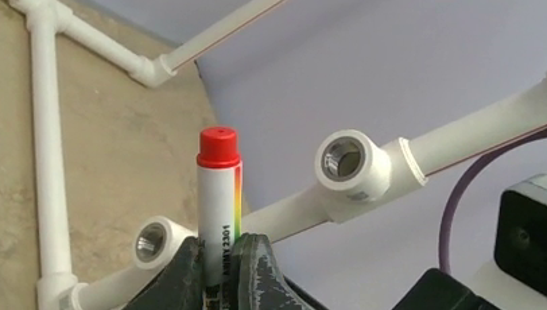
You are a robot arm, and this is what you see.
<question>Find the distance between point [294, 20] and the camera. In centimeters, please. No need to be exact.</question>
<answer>99 cm.</answer>
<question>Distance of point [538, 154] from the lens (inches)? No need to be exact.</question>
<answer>31 in.</answer>
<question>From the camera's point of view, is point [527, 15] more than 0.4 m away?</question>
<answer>Yep.</answer>
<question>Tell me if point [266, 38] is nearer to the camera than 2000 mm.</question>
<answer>Yep.</answer>
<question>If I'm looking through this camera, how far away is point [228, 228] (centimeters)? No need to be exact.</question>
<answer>14 cm.</answer>
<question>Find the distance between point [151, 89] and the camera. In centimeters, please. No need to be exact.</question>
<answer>82 cm.</answer>
